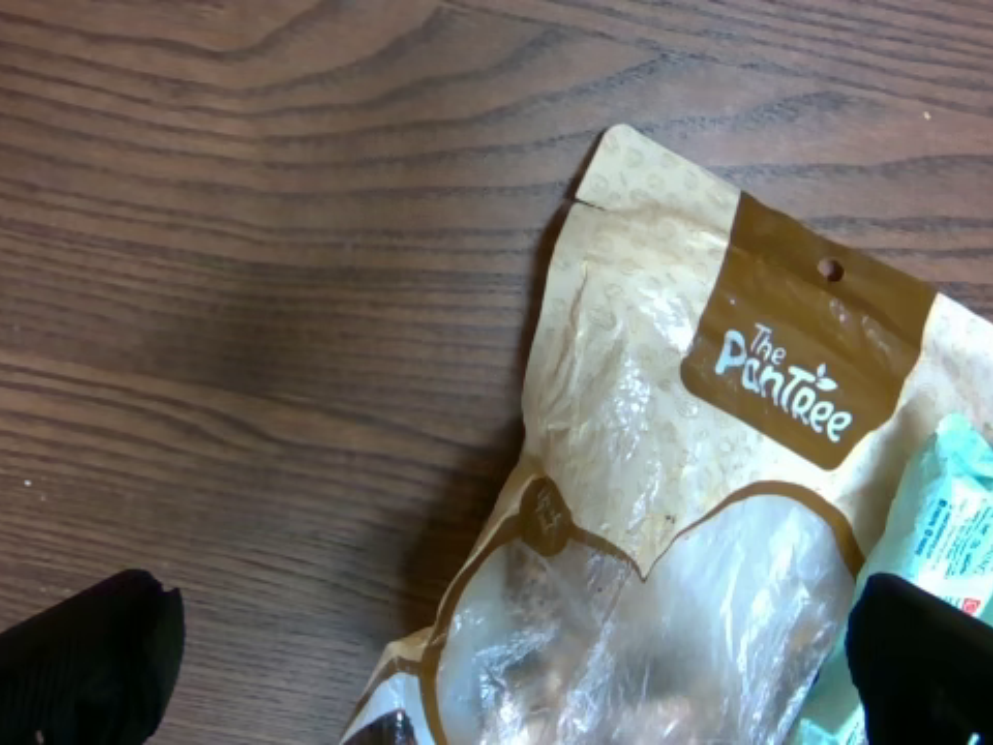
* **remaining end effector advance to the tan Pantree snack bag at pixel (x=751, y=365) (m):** 0.09
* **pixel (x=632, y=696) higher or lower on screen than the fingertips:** lower
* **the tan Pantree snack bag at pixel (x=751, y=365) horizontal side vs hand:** right
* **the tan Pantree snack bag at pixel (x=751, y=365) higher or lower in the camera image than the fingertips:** higher
